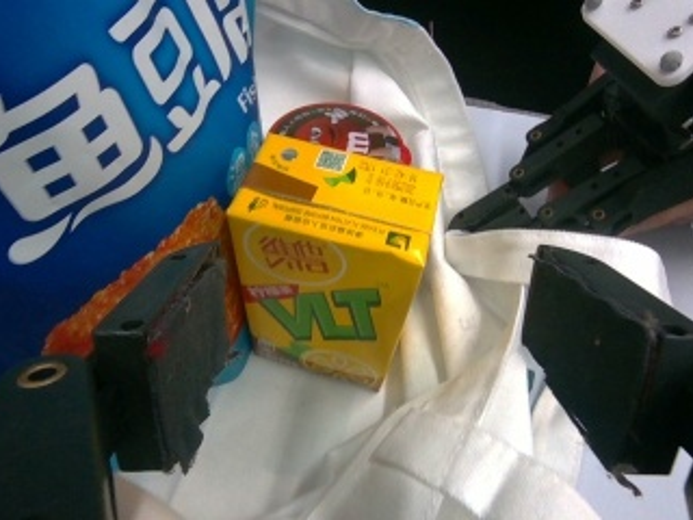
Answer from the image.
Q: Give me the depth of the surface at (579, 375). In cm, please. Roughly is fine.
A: Its depth is about 8 centimetres.
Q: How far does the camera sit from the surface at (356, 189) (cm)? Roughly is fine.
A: 15 centimetres from the camera.
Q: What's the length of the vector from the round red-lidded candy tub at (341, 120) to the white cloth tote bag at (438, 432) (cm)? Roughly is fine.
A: Roughly 14 centimetres.
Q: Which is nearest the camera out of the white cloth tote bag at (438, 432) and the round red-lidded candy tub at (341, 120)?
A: Going with the white cloth tote bag.
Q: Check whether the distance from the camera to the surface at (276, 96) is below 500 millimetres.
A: yes
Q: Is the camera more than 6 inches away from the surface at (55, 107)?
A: no
